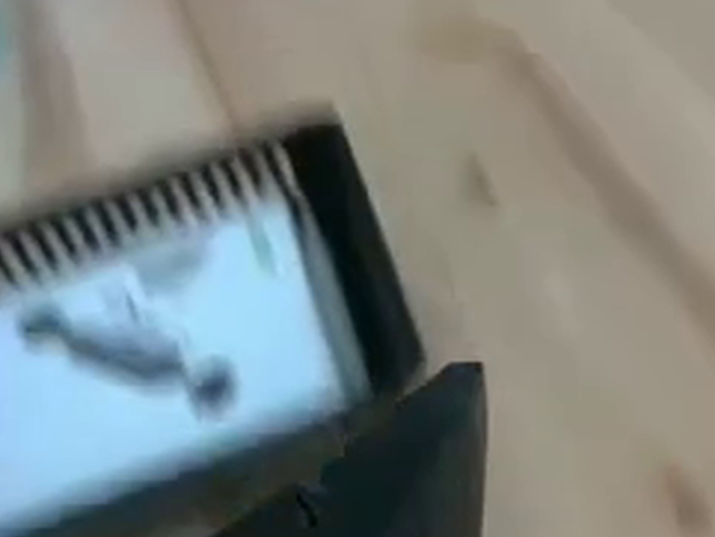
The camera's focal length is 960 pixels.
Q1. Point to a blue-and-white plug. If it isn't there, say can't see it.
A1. can't see it

Q2. How far back from the lens is pixel (499, 235), in centimeters? A rough figure will do.
A2. 34 cm.

